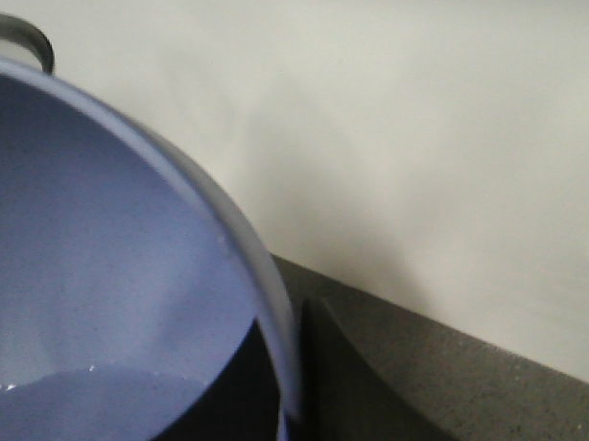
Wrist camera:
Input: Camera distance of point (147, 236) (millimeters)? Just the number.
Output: 155
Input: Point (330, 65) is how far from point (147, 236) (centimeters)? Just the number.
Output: 19.4
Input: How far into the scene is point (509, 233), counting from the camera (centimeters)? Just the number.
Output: 31.0
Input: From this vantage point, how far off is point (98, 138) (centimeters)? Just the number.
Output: 13.3
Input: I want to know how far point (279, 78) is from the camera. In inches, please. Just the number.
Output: 12.8
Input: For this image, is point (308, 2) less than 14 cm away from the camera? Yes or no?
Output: no
